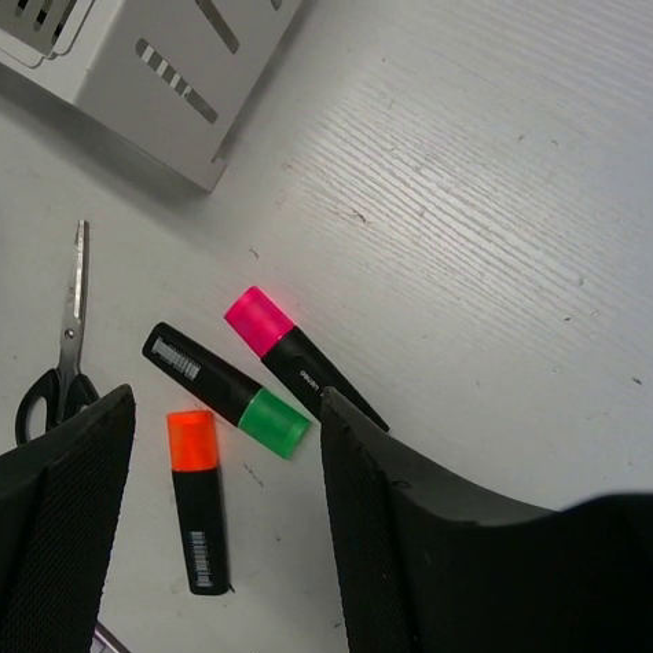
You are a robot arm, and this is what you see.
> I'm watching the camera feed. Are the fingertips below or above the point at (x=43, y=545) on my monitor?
In the photo, the fingertips are above the point at (x=43, y=545).
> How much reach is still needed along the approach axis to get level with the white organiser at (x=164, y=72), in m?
The white organiser at (x=164, y=72) is 0.144 m ahead.
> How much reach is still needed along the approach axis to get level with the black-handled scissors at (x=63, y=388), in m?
The black-handled scissors at (x=63, y=388) is 0.110 m ahead.
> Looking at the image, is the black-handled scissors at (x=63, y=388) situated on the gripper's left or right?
My answer: left.
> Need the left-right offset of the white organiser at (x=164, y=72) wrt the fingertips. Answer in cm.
Estimate: 3.0 cm to the left.
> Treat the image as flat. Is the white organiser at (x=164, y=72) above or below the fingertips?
The white organiser at (x=164, y=72) appears above the fingertips in the image.
